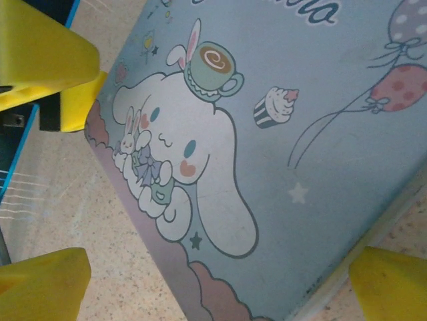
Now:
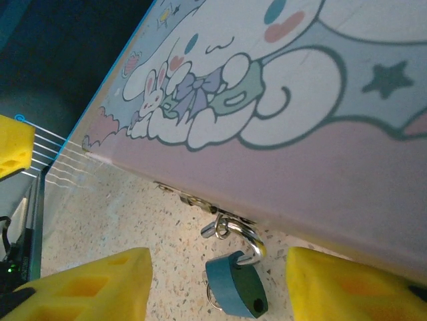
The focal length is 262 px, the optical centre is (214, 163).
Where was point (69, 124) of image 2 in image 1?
[8, 156]
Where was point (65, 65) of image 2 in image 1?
out of view
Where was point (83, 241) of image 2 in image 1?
hidden
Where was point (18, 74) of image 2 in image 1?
out of view
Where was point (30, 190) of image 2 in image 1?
out of view
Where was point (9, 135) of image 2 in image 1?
out of view
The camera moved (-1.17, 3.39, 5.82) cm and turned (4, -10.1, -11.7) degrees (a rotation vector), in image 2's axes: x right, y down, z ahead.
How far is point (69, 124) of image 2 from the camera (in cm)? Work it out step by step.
Same point in image 1: (8, 156)
Lens distortion: small
Without the rotation = (8, 156) rotated by (-4, 10.1, 11.7) degrees = (78, 141)
Shift in y = 141 - 124 = 17 px
Pixels from centre = 141 - 163 = -22 px
Depth = (focal length × move down - pixels from centre × move ahead) / shift = (262 × 3.39 - (-22) × 5.82) / 17 = (888.18 - (-128.04)) / 17 = 1016.22 / 17 = 59.8 cm
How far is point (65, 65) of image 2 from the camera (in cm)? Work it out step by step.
Same point in image 1: out of view, so can't triangulate
Estimated depth ≈ 55.6 cm
